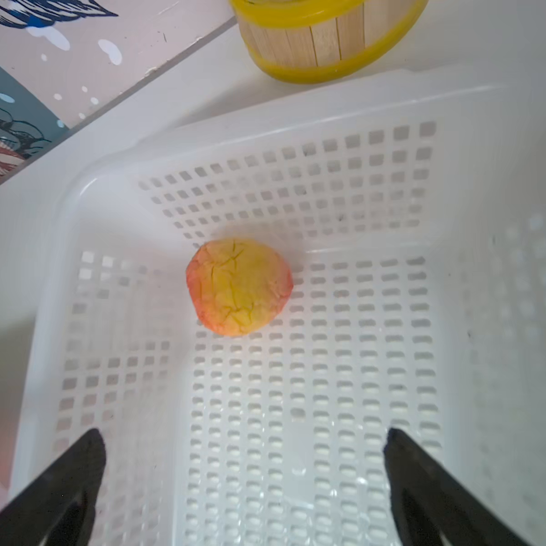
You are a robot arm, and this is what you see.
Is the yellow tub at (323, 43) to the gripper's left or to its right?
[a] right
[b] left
[a]
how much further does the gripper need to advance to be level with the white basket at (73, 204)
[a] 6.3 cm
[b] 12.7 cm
[b]
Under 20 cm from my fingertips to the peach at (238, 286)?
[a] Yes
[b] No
[a]
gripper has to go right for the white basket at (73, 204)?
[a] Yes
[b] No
[b]
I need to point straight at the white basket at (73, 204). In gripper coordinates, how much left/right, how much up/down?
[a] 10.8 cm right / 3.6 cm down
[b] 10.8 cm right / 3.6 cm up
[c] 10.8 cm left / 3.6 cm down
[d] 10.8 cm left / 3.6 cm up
[d]
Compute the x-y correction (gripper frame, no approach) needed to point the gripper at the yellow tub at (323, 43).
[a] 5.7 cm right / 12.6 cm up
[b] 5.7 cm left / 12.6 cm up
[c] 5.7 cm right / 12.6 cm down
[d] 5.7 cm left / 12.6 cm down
[a]
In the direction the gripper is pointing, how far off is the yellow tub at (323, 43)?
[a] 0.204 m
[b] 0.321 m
[a]
